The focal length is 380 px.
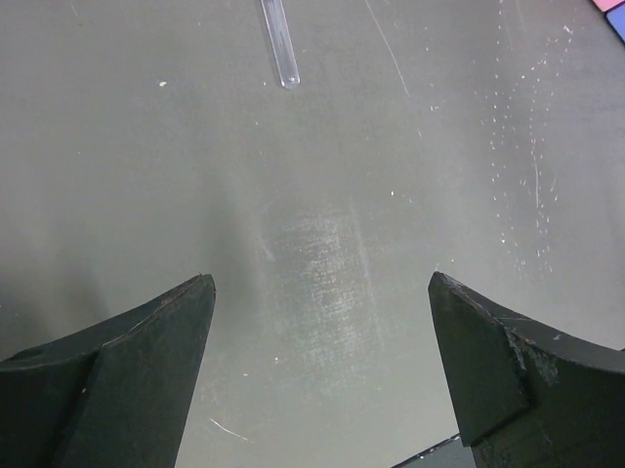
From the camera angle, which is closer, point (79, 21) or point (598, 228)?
point (79, 21)

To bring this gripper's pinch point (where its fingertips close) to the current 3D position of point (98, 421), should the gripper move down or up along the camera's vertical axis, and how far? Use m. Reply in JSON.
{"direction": "down", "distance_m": 0.018}

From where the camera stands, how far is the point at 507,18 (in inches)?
13.05

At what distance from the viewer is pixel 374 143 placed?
0.278 m

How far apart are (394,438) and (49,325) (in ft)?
0.760

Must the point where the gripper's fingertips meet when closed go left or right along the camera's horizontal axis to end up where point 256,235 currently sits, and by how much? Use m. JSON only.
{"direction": "left", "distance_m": 0.040}

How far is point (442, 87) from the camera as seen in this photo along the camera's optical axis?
30.3 cm

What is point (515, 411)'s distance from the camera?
82 mm

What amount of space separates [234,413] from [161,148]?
0.167m

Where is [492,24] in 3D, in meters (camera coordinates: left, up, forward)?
(-0.151, 0.181, 0.325)

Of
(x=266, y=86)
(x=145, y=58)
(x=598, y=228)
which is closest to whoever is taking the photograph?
(x=145, y=58)

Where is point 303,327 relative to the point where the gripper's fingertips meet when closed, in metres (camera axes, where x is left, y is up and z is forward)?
(0.010, -0.042, 0.103)

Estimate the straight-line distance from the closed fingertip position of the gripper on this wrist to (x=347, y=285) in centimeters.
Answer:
11.8

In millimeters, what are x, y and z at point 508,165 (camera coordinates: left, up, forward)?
(-163, 59, 323)

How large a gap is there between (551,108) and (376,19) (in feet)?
0.610

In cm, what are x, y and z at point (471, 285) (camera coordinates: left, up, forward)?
(-12.2, -4.0, 30.3)

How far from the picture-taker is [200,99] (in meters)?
0.236

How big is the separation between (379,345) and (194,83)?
214 mm

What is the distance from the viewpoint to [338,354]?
10.23 inches

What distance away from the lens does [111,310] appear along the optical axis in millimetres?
213

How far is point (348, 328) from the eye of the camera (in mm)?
263

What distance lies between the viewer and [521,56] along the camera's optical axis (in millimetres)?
335

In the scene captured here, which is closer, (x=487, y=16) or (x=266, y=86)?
(x=266, y=86)

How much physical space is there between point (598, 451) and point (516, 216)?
0.294 meters

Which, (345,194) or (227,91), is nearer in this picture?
(227,91)

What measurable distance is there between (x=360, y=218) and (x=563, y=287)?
0.690ft

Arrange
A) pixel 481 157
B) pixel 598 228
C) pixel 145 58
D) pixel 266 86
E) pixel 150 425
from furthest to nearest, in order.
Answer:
pixel 598 228 → pixel 481 157 → pixel 266 86 → pixel 145 58 → pixel 150 425
